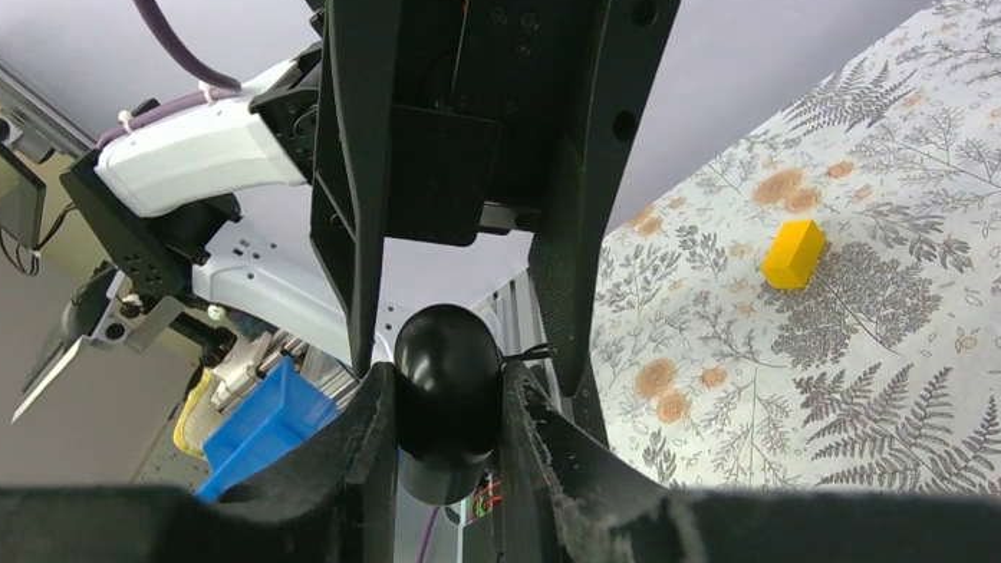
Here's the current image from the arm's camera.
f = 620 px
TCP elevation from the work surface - 0.292 m
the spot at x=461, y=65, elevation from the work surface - 0.330 m
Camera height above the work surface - 0.362 m
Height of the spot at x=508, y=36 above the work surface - 0.326 m
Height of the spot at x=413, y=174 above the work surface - 0.314 m
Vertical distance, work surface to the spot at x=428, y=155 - 0.316 m
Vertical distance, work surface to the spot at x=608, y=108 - 0.295 m
